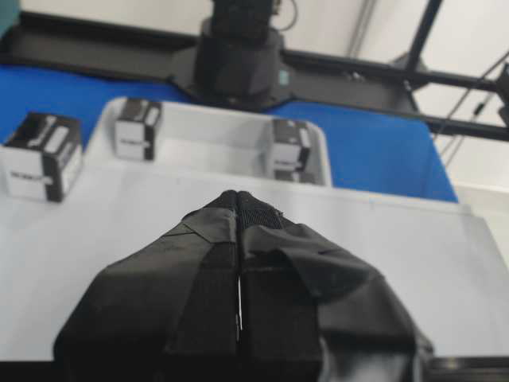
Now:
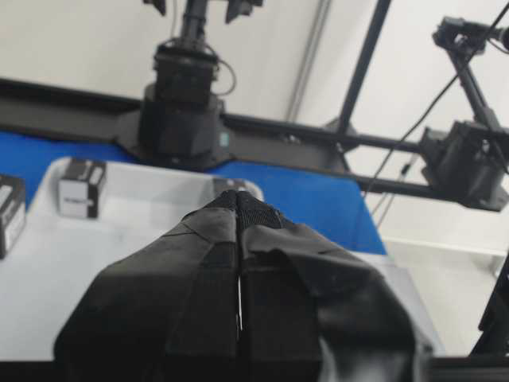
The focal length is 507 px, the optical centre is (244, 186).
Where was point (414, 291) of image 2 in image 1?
[490, 244]
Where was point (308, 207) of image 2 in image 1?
[373, 150]
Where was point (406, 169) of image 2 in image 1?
[480, 108]
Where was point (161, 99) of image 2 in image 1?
[218, 34]
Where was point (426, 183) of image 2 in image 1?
[503, 124]
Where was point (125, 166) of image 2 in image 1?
[181, 107]
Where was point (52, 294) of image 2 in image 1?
[109, 239]
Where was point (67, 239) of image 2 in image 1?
[123, 182]
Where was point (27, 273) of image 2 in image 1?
[85, 217]
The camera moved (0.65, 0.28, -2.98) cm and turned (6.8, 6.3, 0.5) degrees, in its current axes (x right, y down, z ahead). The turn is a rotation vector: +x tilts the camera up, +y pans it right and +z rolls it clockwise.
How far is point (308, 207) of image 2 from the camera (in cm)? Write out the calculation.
Same point in image 1: (373, 150)
Lens distortion: small
Corrected for the turn = (373, 150) rotated by (-6.8, -6.3, -0.5) degrees = (315, 210)
Parallax in x = 315 - 308 = 7 px, too small to triangulate
Estimated depth ≈ 75.0 cm
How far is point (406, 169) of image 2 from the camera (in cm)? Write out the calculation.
Same point in image 1: (480, 108)
Lens distortion: small
Corrected for the turn = (480, 108) rotated by (-6.8, -6.3, -0.5) degrees = (413, 169)
Parallax in x = 413 - 406 = 7 px, too small to triangulate
Estimated depth ≈ 102.3 cm
